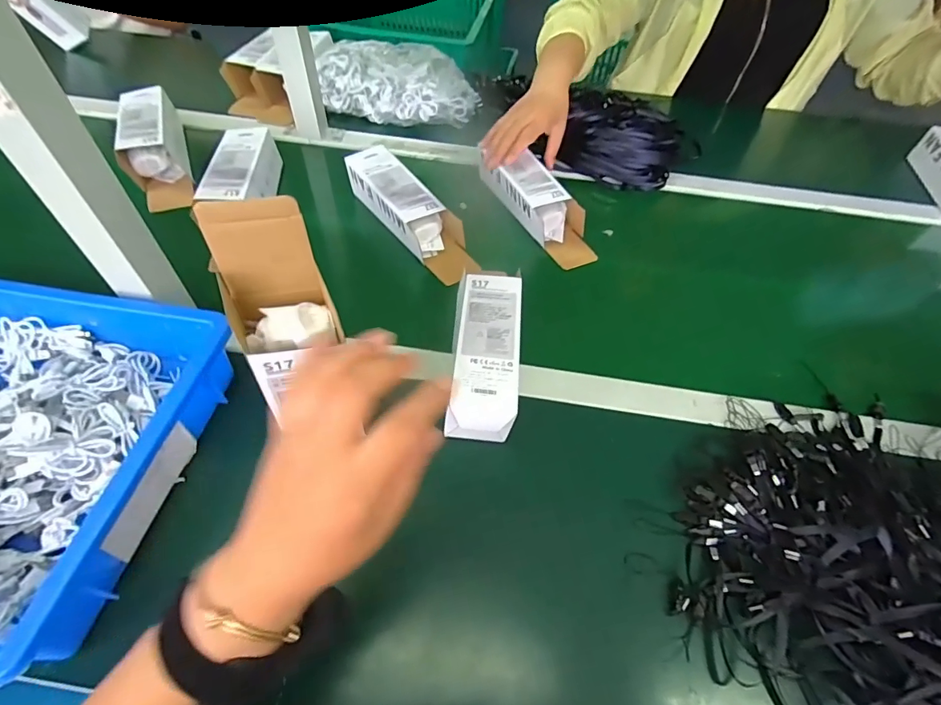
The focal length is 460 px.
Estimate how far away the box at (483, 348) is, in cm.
47.2
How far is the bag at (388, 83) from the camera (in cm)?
82.4
